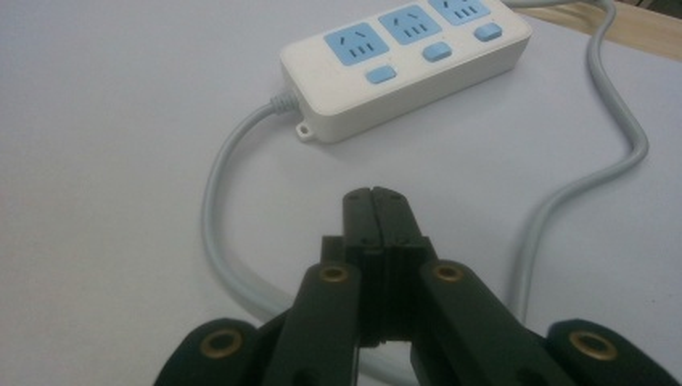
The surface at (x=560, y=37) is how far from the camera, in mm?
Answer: 275 millimeters
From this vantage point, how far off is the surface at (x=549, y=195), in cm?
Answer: 20.8 centimeters
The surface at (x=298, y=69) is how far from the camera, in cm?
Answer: 22.1 centimeters
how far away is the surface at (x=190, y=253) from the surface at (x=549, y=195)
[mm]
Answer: 211 millimeters
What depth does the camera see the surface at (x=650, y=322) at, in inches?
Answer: 6.8 inches
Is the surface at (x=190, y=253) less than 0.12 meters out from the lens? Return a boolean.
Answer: false
